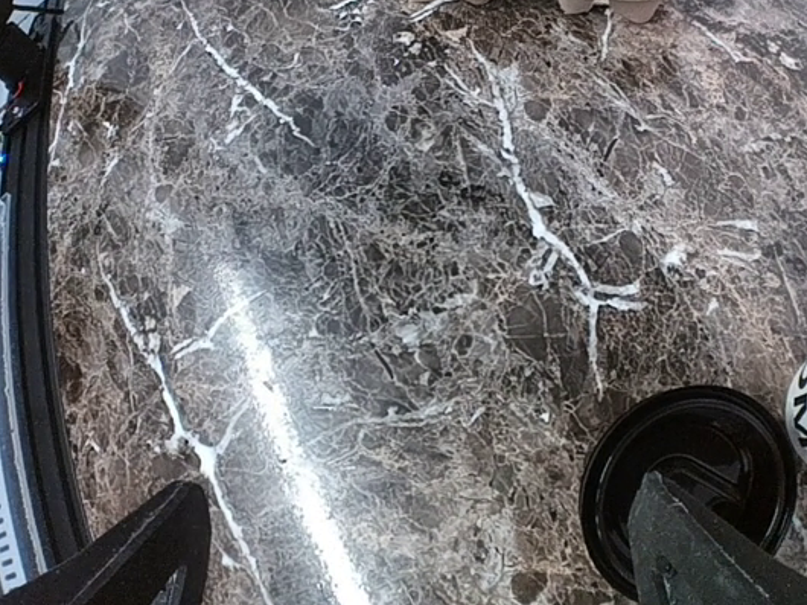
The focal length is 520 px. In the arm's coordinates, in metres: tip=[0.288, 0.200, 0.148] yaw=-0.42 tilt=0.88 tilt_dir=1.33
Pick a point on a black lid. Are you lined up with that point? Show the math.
Black lid: pixel (711, 441)
Where the gripper would land if it went straight down: (488, 489)
Gap right in the picture: about 0.097 m
Gap up in the picture: about 0.011 m
Picture right, in the arm's axes = (cos(yaw), sin(yaw)) = (cos(-0.42), sin(-0.42)) = (0.913, -0.408)
Picture up, in the arm's axes = (-sin(yaw), cos(yaw)) = (0.408, 0.913)
Move = gap right * picture right + gap up * picture up = 0.097 * (0.913, -0.408) + 0.011 * (0.408, 0.913) = (0.093, -0.030) m
Goal = tip + move = (0.288, 0.200) + (0.093, -0.030) = (0.381, 0.170) m
Length of the move = sqrt(0.093^2 + (-0.030)^2) = 0.098 m
Lined up (within 0.02 m)? 0.098 >= 0.02, so no
